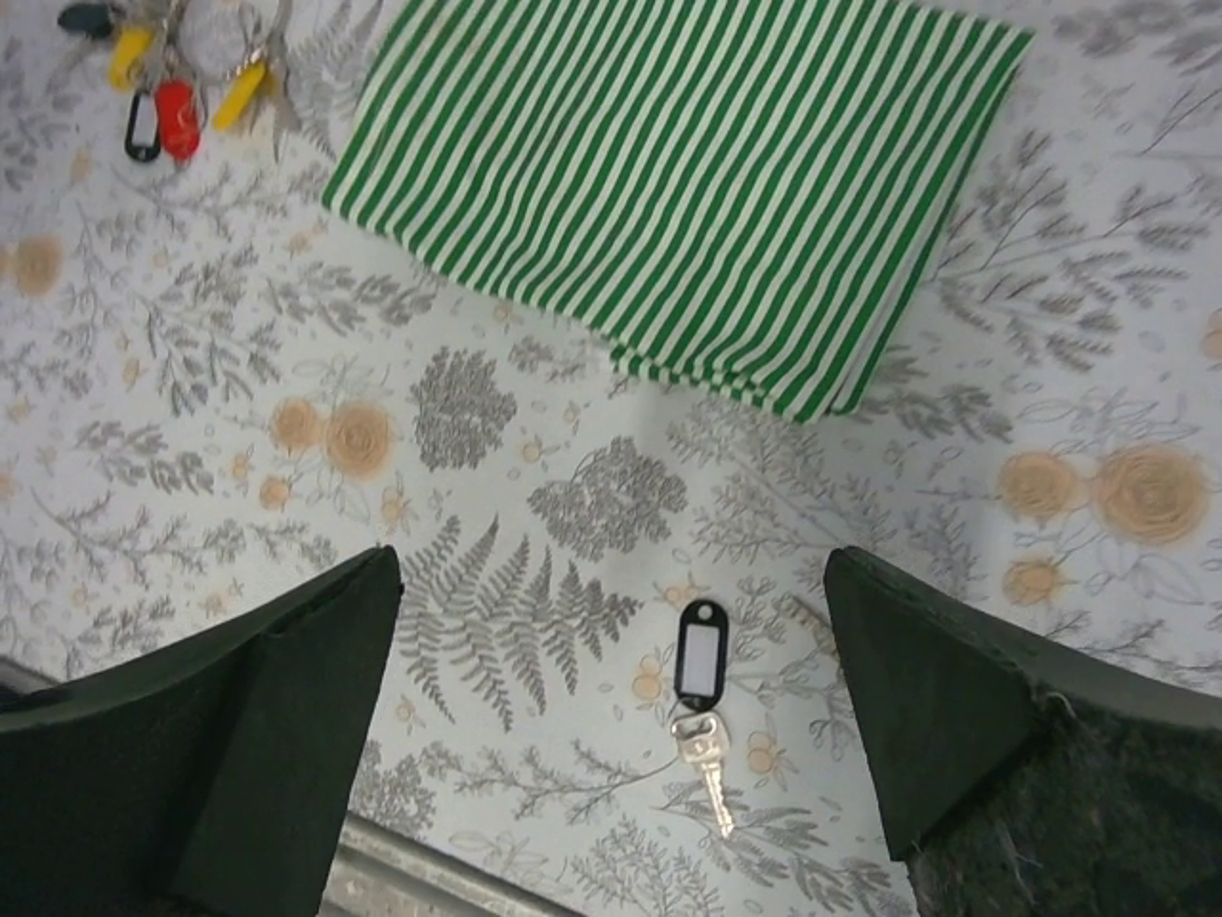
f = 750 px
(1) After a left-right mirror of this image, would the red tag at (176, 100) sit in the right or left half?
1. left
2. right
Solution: 2
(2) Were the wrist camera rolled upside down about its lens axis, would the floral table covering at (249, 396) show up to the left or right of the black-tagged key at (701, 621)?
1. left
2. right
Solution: 2
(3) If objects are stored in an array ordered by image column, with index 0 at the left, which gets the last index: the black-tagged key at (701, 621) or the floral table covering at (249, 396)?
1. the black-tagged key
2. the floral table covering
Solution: 1
